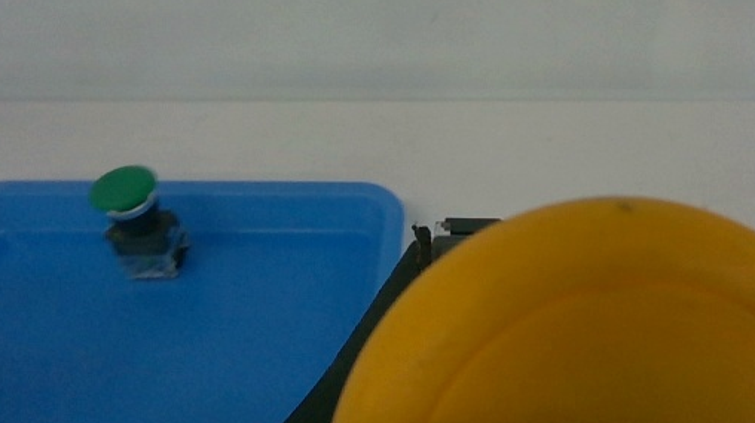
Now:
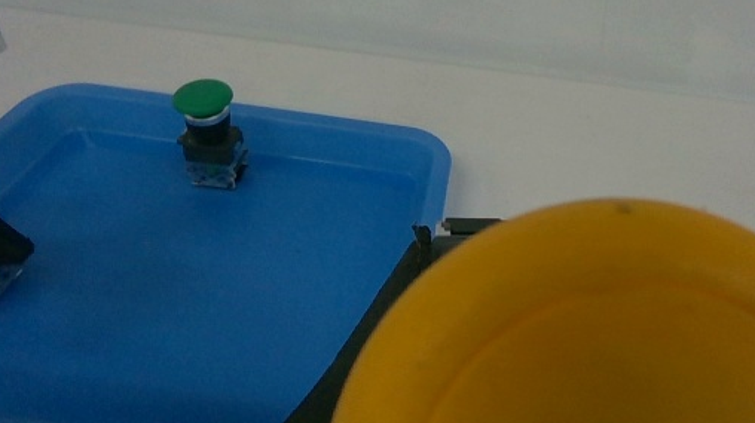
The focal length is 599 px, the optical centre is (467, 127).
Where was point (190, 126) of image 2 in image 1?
[116, 221]
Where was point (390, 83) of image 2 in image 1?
[339, 130]
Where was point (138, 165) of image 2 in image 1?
[70, 263]
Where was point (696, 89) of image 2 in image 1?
[660, 91]
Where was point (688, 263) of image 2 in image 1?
on the gripper
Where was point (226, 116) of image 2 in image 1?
[153, 203]
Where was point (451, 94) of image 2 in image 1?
[404, 133]
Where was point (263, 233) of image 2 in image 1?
[210, 324]
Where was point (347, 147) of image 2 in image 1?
[294, 212]
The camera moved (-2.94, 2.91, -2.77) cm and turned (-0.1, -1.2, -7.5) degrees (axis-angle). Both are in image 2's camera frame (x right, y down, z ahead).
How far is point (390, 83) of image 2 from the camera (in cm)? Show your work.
Same point in image 1: (339, 130)
Lens distortion: small
Without the rotation = (339, 130) rotated by (0.1, 1.2, 7.5) degrees = (353, 113)
Parallax in x = 353 − 390 = -37 px
Pixels from centre = 353 − 467 = -114 px
Depth = (focal length × move right − pixels from centre × move ahead) ÷ parallax = (599 × (-2.94) − (-114) × (-2.77)) ÷ (-37) = (-1761.06 − 315.78) ÷ (-37) = -2076.84 ÷ (-37) = 56.1 cm
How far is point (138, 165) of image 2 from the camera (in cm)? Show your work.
Same point in image 1: (70, 263)
Lens distortion: small
Without the rotation = (70, 263) rotated by (0.1, 1.2, 7.5) degrees = (74, 209)
Parallax in x = 74 − 138 = -64 px
Pixels from centre = 74 − 467 = -393 px
Depth = (focal length × move right − pixels from centre × move ahead) ÷ parallax = (599 × (-2.94) − (-393) × (-2.77)) ÷ (-64) = (-1761.06 − 1088.61) ÷ (-64) = -2849.67 ÷ (-64) = 44.5 cm
